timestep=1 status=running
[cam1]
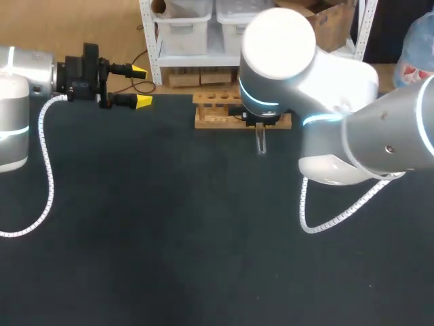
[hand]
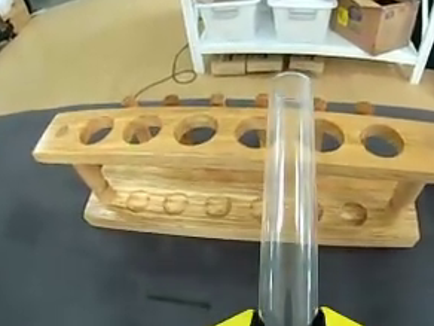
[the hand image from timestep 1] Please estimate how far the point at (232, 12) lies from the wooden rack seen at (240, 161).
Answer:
136.5 cm
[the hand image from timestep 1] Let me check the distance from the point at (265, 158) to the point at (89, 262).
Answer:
16.1 cm
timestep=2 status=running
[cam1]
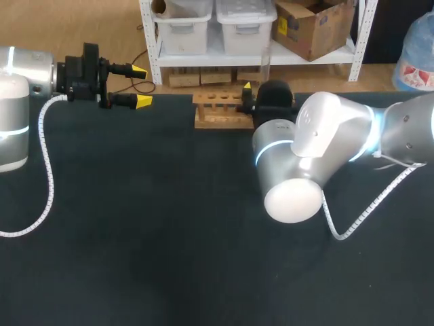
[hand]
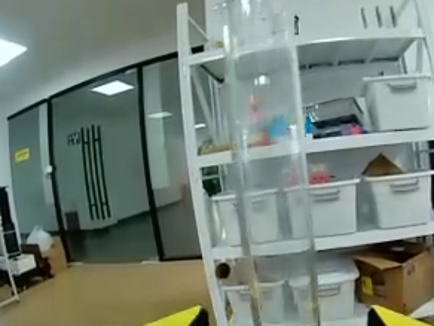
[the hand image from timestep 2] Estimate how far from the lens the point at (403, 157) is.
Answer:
153.8 cm
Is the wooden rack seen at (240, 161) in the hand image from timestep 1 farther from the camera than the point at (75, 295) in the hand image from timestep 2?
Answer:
Nope
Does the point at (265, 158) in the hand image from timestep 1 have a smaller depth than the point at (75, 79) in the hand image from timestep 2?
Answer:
Yep
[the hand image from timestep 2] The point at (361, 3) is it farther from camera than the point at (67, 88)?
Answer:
Nope
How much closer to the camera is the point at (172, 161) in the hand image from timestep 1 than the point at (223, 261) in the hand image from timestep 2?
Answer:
121.1 cm
